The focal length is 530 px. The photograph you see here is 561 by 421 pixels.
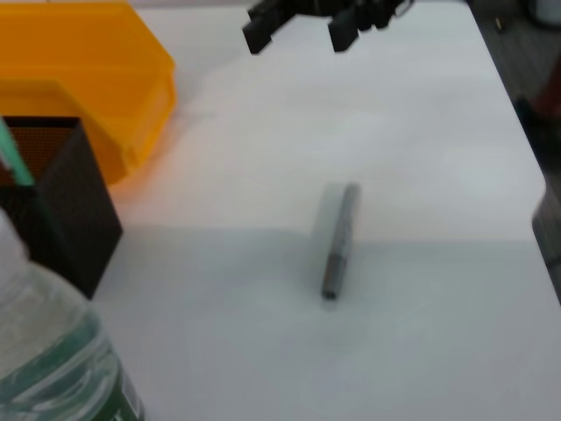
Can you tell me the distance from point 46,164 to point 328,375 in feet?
0.689

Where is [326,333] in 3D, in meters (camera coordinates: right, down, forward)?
(0.033, 0.078, 0.344)

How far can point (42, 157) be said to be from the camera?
0.372 metres

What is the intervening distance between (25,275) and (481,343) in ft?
0.860

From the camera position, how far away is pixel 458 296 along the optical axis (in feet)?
1.174

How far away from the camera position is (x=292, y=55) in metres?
0.633

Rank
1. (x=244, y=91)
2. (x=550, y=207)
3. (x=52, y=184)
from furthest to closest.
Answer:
(x=550, y=207) > (x=244, y=91) > (x=52, y=184)

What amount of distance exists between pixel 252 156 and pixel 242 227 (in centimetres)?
9.3

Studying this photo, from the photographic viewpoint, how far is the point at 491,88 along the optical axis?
549 mm

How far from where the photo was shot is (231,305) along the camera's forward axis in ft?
1.197

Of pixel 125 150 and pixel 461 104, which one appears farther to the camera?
pixel 461 104

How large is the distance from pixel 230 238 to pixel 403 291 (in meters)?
0.135

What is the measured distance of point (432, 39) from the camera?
0.640 m

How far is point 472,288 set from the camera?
14.26 inches

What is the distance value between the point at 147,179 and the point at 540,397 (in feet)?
1.114

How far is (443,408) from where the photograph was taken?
30.4cm

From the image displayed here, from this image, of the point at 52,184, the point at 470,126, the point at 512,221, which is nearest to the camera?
the point at 52,184

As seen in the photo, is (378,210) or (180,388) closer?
(180,388)

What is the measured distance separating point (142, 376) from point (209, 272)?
8.8cm

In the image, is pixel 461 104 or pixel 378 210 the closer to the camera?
pixel 378 210

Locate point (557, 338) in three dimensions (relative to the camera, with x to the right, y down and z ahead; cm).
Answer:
(17.3, 7.7, 33.1)

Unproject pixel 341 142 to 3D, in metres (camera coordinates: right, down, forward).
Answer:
(0.062, -0.065, 0.495)

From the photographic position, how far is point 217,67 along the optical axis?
2.032 feet
